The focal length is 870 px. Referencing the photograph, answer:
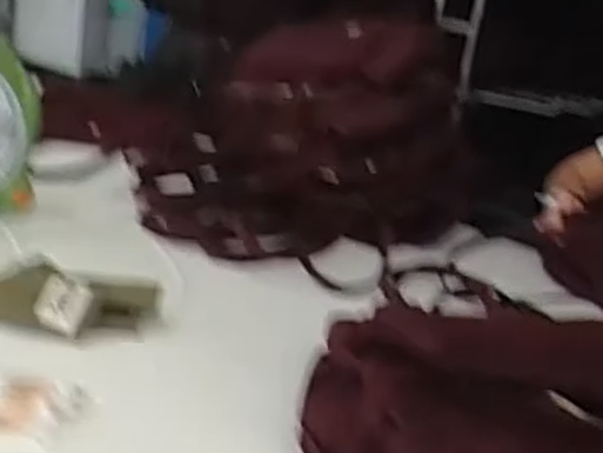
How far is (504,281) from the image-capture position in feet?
4.014

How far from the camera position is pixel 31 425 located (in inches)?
30.18

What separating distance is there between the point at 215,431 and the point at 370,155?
66.1 cm

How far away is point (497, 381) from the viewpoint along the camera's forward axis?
0.738 m

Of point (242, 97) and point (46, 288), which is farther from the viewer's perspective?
point (242, 97)

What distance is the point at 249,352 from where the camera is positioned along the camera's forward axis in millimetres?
902

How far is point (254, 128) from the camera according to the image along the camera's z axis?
140.8 cm

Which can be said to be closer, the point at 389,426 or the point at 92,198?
the point at 389,426

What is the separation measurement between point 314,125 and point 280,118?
2.44 inches

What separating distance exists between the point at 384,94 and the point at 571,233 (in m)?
0.363

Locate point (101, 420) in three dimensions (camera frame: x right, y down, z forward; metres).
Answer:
(-0.180, 0.175, 0.787)

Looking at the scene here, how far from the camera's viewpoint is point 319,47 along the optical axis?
4.559 ft

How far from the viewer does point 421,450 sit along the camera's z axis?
669 mm

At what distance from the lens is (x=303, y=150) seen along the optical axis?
1346 mm

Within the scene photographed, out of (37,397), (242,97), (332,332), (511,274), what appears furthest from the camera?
(242,97)

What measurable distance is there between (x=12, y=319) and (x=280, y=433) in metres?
0.346

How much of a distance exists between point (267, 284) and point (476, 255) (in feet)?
1.101

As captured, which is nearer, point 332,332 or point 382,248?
point 332,332

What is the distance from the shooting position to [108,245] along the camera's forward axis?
1227 millimetres

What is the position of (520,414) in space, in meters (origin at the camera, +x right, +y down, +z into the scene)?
(0.180, 0.155, 0.722)

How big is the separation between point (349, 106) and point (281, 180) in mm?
157

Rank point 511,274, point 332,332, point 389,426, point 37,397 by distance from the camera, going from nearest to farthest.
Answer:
1. point 389,426
2. point 37,397
3. point 332,332
4. point 511,274

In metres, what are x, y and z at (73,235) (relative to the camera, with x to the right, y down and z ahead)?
(-0.323, 0.013, 1.236)
